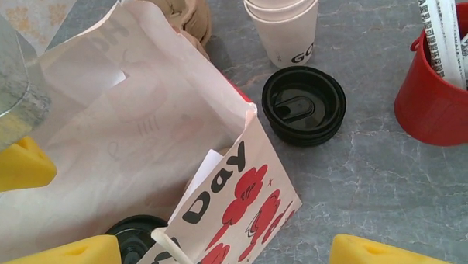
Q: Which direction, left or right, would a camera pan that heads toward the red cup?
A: Right
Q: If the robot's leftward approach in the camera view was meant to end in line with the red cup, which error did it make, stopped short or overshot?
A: Overshot
